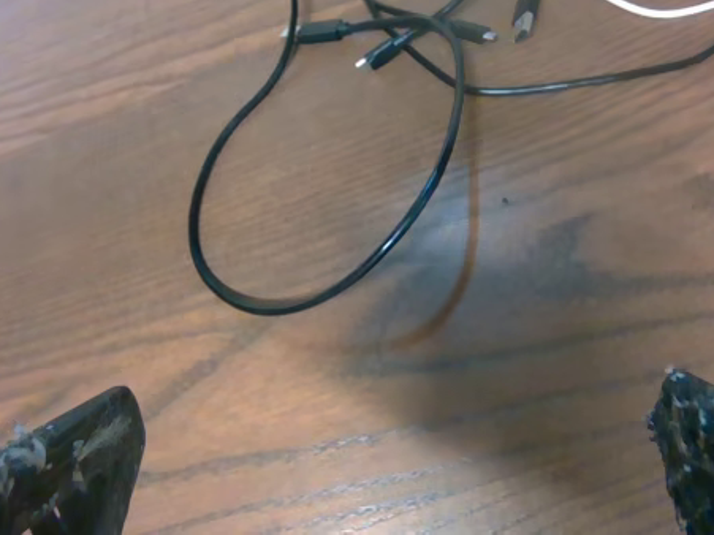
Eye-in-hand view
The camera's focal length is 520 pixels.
- Sideways move to line up with the small plug near column 526, row 10, please.
- right: 0.078 m
- Report the distance the small plug near column 526, row 10 lies ahead of the fingertips along the gripper's heading.
- 0.241 m
